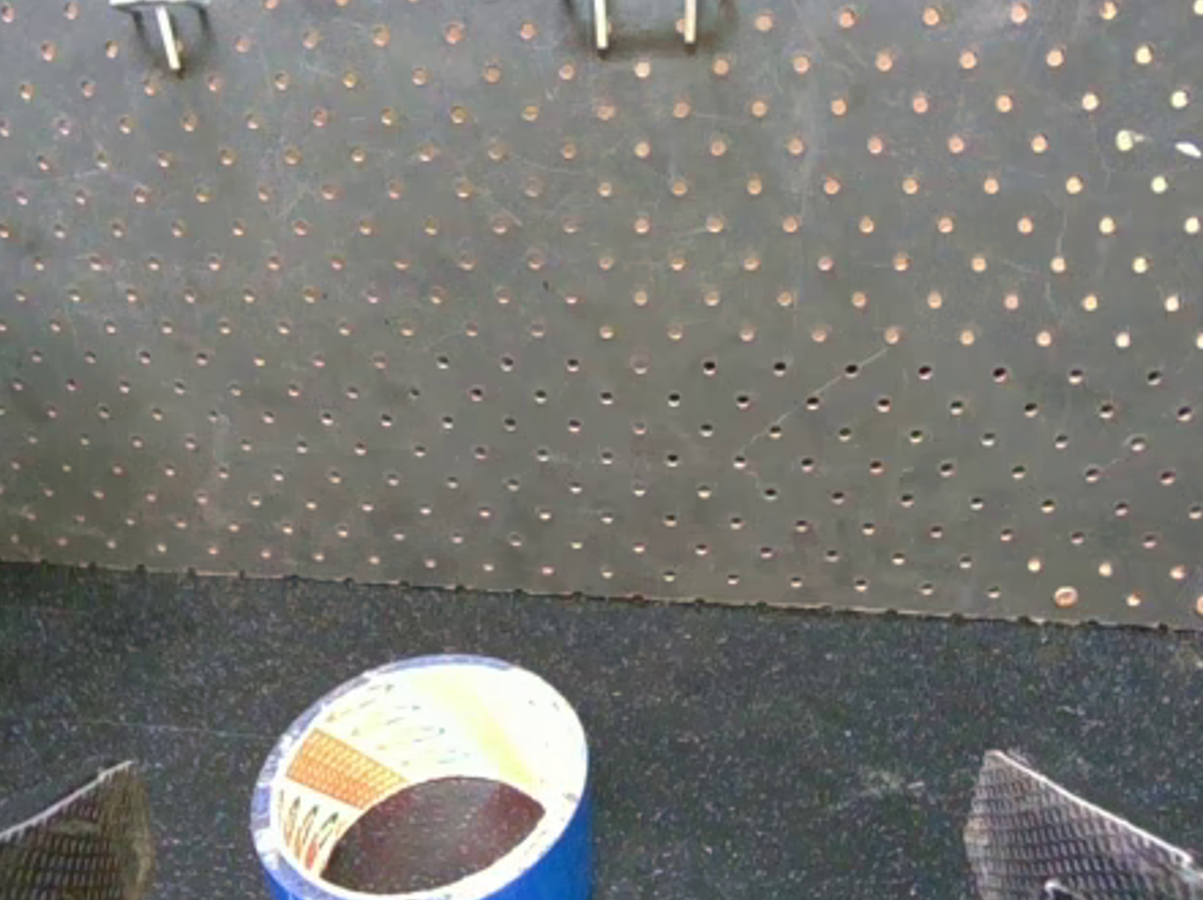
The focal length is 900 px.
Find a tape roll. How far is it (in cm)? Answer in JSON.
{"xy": [446, 721], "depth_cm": 28.1}
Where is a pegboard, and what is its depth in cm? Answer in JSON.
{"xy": [887, 301], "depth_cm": 31.3}
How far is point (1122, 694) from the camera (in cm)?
32.1
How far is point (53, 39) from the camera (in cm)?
32.6
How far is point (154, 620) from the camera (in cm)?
38.8
